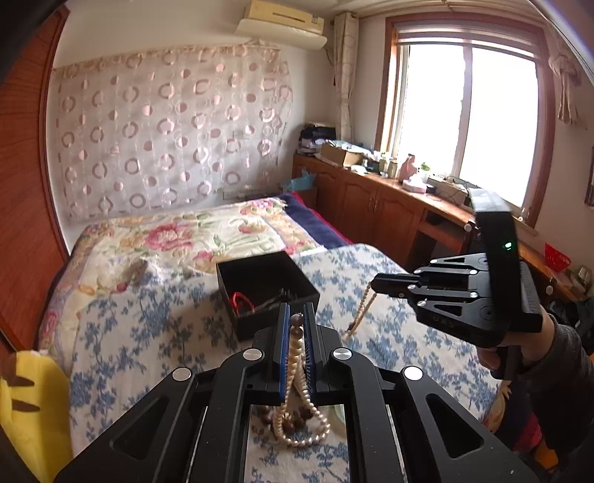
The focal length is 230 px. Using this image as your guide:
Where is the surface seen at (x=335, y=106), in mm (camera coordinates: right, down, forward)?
(396, -1497, 1975)

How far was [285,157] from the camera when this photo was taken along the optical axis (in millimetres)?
2223

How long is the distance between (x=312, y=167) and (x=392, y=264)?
69.44 inches

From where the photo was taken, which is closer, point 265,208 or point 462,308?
point 462,308

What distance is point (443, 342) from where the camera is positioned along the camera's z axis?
0.32 metres

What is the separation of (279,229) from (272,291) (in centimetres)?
87.2

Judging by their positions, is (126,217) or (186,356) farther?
(126,217)

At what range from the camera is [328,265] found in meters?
0.49

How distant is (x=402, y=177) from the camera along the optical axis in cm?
152.4

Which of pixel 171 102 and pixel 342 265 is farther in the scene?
pixel 171 102

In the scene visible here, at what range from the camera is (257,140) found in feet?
6.47

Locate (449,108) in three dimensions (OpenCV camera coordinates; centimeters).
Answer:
(120.2, -113.7, 122.7)

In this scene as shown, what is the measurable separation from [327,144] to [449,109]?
1.13 metres

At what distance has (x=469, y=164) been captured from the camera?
1261 mm

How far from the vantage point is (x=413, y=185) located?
133.8cm

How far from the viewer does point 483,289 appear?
0.15 meters

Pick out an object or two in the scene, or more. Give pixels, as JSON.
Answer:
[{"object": "window cabinet", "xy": [371, 200]}, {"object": "air conditioner", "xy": [281, 26]}]

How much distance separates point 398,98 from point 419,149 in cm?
53.2
